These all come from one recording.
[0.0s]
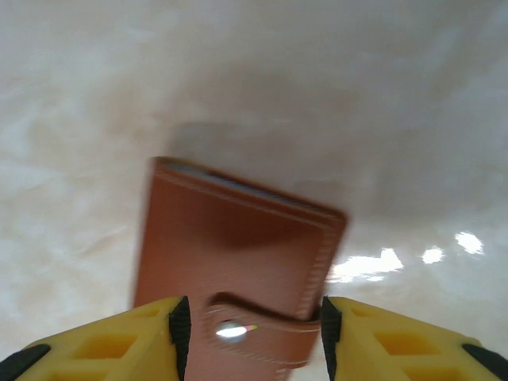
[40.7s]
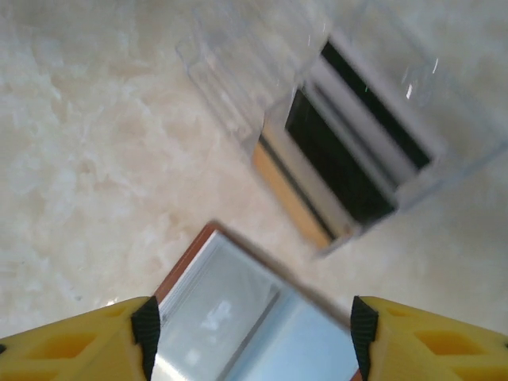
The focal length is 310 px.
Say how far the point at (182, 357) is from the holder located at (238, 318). 0.050 m
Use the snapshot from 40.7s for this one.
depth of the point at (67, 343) 0.070 m
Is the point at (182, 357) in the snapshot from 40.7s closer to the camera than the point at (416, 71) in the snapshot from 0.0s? No
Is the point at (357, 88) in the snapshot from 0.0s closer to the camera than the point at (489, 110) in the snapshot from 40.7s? Yes
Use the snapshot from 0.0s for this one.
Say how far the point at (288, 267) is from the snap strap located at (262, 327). 0.029 m
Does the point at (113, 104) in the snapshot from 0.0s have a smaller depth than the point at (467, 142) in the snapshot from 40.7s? Yes
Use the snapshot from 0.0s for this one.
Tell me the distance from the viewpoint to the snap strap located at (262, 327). 0.127 m
